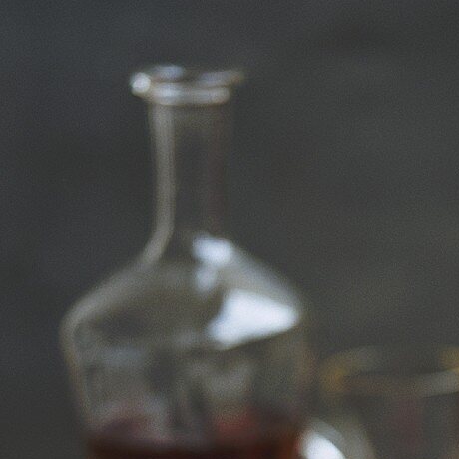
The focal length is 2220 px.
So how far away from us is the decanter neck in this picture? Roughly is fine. 906 mm
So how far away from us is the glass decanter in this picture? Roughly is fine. 908 mm
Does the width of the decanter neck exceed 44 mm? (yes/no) no
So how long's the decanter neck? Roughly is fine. 73 mm
